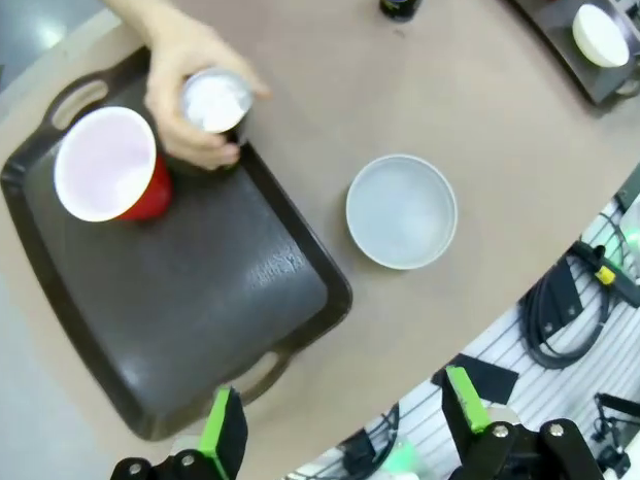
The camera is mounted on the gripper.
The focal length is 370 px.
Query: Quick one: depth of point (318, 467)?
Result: around 49.0 cm
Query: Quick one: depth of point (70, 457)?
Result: around 34.2 cm
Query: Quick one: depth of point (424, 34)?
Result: around 41.9 cm
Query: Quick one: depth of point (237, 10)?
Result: around 40.1 cm
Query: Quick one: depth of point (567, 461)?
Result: around 7.2 cm
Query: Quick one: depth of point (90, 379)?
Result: around 35.3 cm
